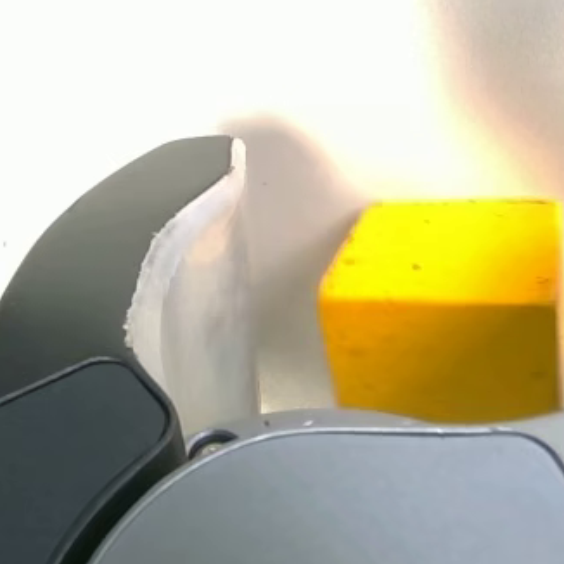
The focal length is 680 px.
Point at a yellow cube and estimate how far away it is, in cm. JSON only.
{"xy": [438, 288], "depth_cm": 11.7}
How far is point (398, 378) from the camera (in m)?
0.123
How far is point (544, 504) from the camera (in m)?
0.053
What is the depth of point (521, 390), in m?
0.114
